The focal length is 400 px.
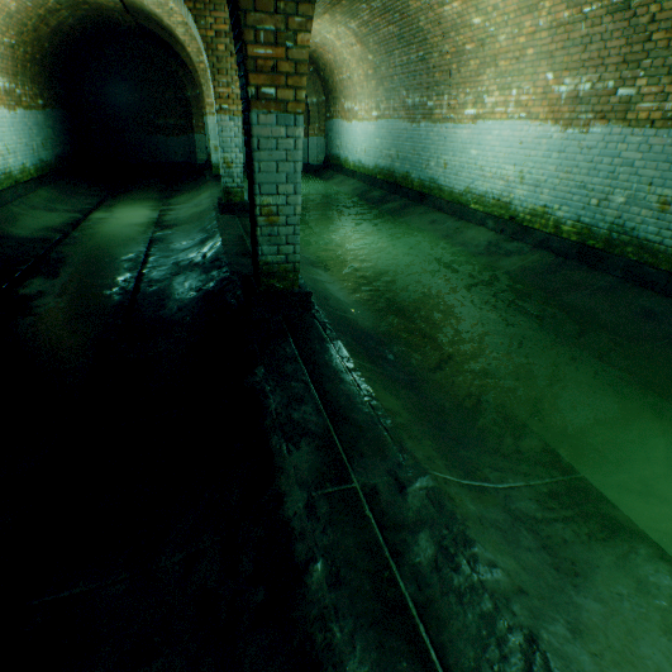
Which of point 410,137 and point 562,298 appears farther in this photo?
point 410,137

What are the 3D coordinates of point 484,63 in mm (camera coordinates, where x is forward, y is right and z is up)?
(7539, 2737, 5075)

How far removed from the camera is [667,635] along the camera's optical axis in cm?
197

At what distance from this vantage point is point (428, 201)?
9.93 m

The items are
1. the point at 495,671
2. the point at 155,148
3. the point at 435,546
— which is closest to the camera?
the point at 495,671

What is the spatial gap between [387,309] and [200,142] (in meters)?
14.4

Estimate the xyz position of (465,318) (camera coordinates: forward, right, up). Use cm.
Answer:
(536, 167, 24)

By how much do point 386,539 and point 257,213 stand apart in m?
2.82

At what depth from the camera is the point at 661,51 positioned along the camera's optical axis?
484 centimetres

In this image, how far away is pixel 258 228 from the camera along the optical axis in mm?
3674

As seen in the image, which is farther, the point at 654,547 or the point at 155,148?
the point at 155,148

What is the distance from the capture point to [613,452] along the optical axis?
3275 mm

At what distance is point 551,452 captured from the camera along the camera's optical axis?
3048 millimetres

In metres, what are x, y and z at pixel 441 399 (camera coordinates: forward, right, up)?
(3.46, 0.87, -0.53)

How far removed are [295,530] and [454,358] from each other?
2.72m

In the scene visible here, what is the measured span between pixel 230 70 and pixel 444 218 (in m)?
5.17

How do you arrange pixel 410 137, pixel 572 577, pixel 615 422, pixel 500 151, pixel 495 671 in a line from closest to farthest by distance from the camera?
pixel 495 671 → pixel 572 577 → pixel 615 422 → pixel 500 151 → pixel 410 137

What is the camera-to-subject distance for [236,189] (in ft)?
26.5

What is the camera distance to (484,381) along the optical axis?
406 cm

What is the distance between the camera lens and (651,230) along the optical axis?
17.3 ft

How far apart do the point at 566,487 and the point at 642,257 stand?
4.18 m

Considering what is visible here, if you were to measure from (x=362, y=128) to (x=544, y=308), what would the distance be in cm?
1050

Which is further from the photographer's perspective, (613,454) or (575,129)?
(575,129)
